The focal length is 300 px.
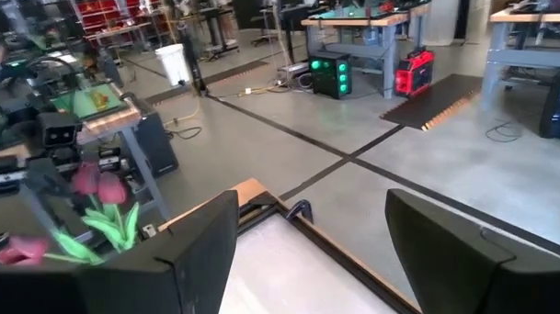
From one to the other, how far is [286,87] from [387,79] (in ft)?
4.719

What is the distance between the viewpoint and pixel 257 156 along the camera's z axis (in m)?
2.699

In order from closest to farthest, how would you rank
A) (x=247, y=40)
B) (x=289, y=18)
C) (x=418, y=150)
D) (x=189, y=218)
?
(x=189, y=218)
(x=418, y=150)
(x=289, y=18)
(x=247, y=40)

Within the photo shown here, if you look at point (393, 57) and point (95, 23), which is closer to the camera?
point (393, 57)

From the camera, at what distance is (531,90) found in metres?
2.856

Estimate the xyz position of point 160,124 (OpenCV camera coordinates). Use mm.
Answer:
(-1013, -277, 2511)

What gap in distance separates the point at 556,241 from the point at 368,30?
2470mm

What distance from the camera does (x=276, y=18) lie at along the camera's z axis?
148.79 inches

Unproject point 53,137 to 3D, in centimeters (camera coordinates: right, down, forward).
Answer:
(-35.1, -3.1, 45.7)

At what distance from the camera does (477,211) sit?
1728 mm

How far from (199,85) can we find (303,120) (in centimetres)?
219.8

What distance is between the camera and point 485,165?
2062 millimetres

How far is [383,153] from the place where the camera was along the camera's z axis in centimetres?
239.4

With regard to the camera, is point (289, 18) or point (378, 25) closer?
point (378, 25)

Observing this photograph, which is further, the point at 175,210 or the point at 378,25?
the point at 378,25

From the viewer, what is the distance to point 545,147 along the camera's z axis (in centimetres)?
211.0

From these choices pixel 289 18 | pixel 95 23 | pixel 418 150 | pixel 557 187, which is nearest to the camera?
pixel 557 187

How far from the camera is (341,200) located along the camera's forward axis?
2012 millimetres

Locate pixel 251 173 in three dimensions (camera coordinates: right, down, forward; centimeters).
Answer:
(-23.5, 14.0, 246.5)

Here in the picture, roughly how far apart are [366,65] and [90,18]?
458.8cm

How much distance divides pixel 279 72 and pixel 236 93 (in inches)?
31.38

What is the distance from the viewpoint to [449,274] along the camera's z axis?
0.071 m

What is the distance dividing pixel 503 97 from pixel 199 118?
10.779ft
